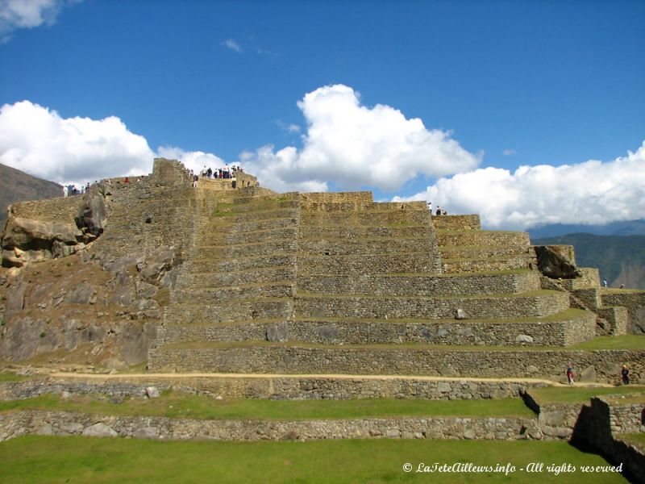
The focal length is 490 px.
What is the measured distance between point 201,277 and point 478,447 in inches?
723

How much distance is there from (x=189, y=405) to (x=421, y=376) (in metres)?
10.5

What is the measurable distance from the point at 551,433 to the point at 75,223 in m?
32.5

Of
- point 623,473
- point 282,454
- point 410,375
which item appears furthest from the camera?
point 410,375

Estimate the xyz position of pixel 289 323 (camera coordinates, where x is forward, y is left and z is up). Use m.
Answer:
(25.53, 1.69, -4.24)

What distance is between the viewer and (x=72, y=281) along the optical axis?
3216 centimetres

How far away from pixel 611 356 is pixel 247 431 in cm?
1592

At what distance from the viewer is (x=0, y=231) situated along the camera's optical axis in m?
44.6

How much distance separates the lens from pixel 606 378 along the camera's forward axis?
21.4 m

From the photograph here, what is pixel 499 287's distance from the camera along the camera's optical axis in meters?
25.4

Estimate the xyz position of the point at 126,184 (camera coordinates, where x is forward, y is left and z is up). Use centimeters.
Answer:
(3594, 1431, 420)

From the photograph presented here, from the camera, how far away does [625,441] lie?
50.7 feet

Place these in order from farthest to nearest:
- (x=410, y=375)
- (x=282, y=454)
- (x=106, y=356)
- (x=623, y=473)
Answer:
(x=106, y=356) → (x=410, y=375) → (x=282, y=454) → (x=623, y=473)

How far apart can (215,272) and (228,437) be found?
40.7 feet

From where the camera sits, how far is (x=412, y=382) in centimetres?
2169

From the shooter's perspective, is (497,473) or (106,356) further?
(106,356)

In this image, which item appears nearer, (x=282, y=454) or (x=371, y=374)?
(x=282, y=454)

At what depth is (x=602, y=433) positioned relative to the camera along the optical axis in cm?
1667

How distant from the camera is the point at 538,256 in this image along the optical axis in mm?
28453

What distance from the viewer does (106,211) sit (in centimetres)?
3534

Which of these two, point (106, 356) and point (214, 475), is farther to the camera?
point (106, 356)

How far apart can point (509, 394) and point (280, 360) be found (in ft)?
34.6

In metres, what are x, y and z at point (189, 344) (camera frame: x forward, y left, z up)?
(26.53, 7.18, -5.49)
